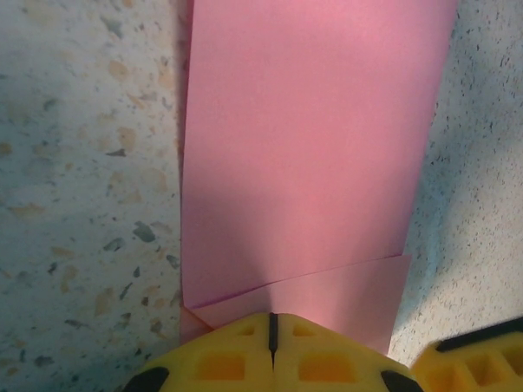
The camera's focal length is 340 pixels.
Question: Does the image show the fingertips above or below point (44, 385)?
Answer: above

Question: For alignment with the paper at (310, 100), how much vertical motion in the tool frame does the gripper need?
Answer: up 6 cm

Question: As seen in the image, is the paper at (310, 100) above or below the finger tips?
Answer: above

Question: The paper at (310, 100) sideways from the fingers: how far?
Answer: right 1 cm

